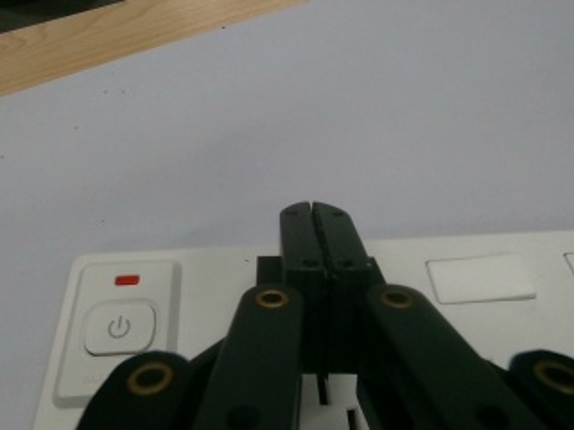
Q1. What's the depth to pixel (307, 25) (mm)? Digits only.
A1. 228

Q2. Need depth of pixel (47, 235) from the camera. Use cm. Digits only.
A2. 14.5

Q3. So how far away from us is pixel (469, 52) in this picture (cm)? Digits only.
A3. 22.1

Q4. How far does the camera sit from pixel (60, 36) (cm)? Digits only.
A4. 24.7

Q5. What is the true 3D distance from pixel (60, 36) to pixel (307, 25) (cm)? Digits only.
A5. 16.2

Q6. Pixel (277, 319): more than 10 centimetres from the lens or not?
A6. No

